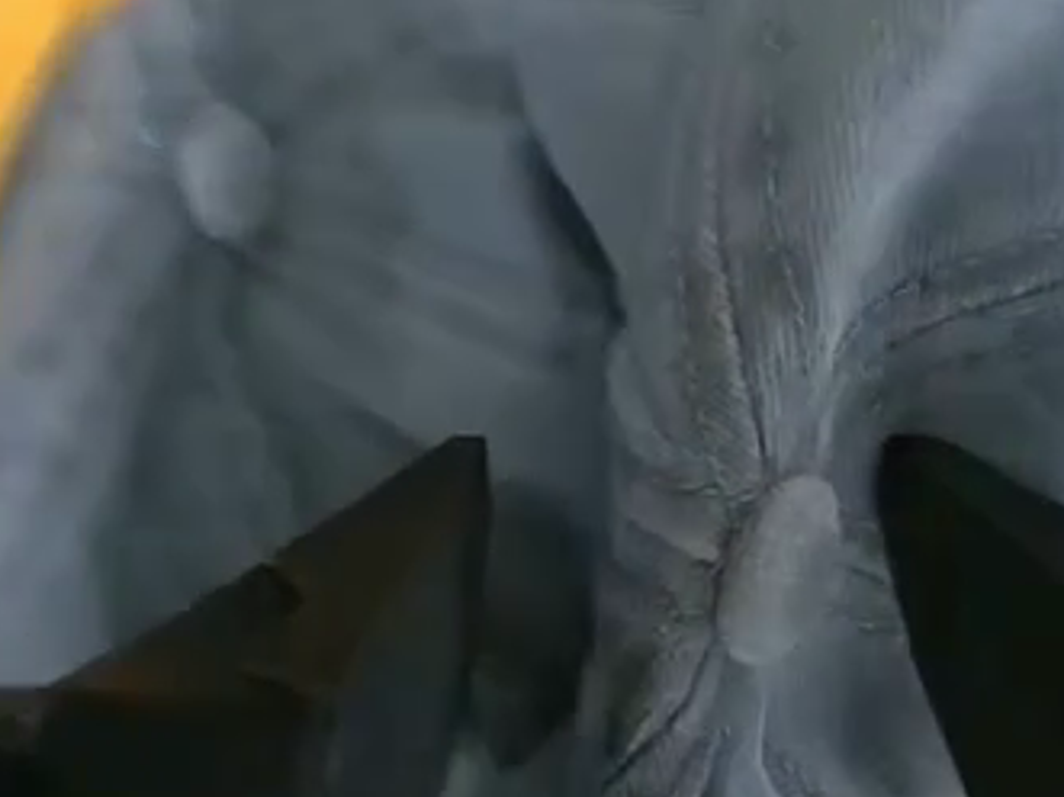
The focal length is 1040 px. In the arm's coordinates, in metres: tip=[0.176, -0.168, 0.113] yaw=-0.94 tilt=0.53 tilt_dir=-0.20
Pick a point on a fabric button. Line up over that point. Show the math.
Fabric button: at (785, 564)
Spot straight below the gripper: (655, 481)
Error right in the image ≈ 0.001 m
Error up in the image ≈ -0.005 m
Image right, in the arm's axes = (cos(yaw), sin(yaw)) = (cos(-0.94), sin(-0.94)) = (0.590, -0.808)
Image up, in the arm's axes = (-sin(yaw), cos(yaw)) = (0.808, 0.590)
Move = error right × image right + error up × image up = 0.001 × (0.590, -0.808) + (-0.005) × (0.808, 0.590) = (-0.003, -0.004) m
Goal = tip + move = (0.176, -0.168) + (-0.003, -0.004) = (0.173, -0.172) m
Distance to move = √((-0.003)² + (-0.004)²) = 0.005 m
Lined up to begin with (within 0.02 m)? 0.005 < 0.02, so yes
